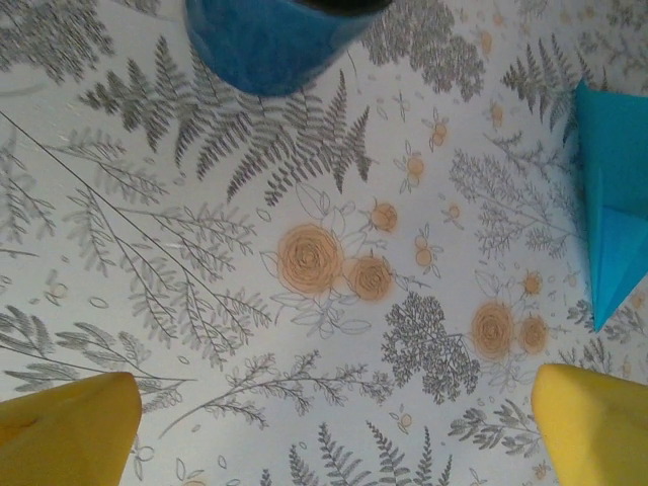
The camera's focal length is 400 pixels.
claw tip to the mug at (274, 42) distance: 15 cm
